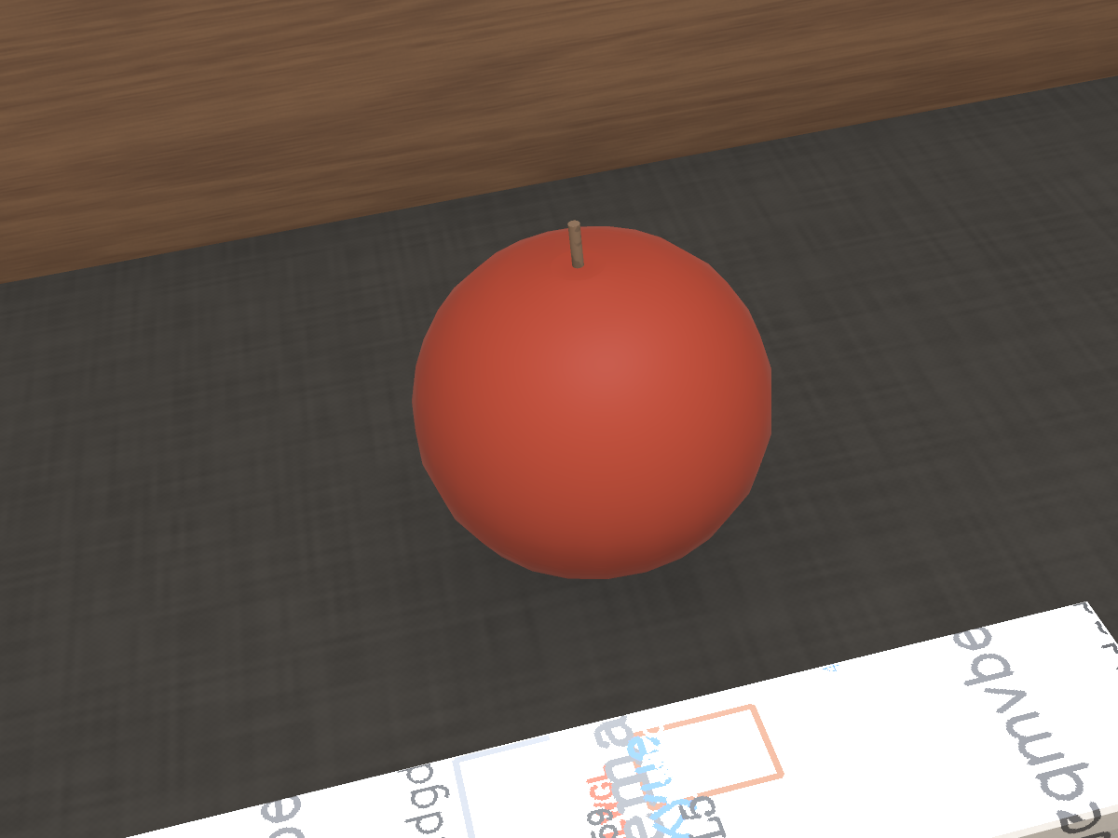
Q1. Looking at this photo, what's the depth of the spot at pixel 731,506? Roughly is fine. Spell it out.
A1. Twelve inches

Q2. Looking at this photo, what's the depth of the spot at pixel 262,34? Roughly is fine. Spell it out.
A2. Seventeen inches

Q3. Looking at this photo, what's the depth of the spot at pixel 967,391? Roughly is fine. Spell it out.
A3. Fifteen inches

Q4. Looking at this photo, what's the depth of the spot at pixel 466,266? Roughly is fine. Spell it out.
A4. Seventeen inches

